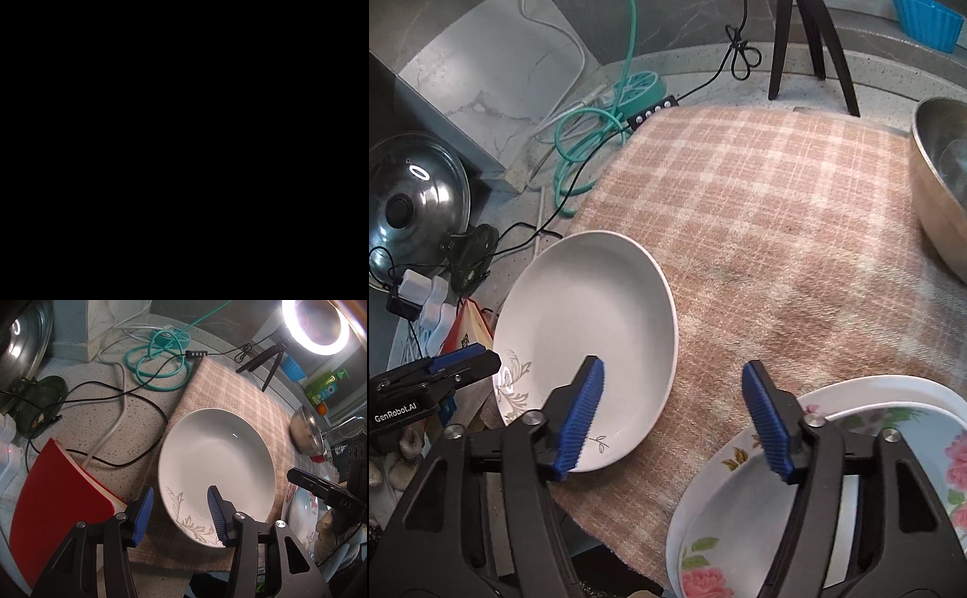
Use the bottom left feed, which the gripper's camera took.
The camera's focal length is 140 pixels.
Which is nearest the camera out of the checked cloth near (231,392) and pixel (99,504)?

pixel (99,504)

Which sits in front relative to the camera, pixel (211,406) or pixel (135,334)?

pixel (211,406)

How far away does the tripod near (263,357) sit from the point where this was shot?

29.3 centimeters

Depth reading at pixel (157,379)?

24.7 centimeters

